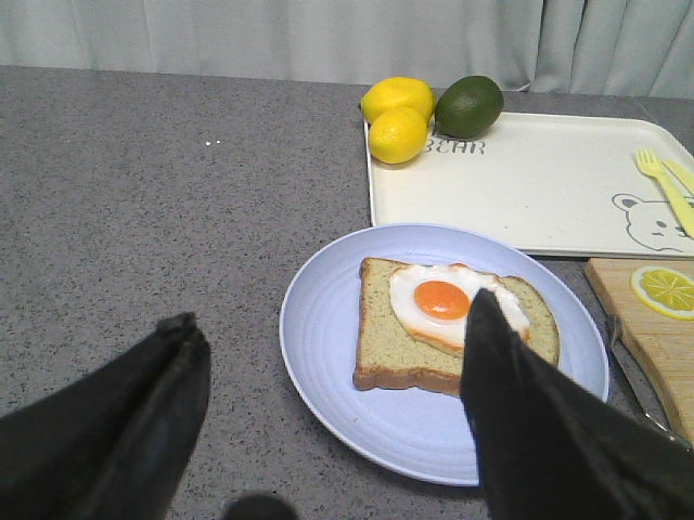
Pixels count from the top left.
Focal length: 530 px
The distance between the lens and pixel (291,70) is 29.1 in.
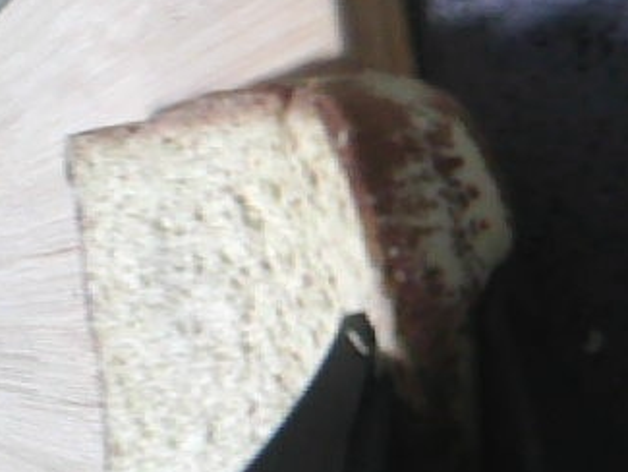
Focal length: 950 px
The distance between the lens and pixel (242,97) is 5.9 in.
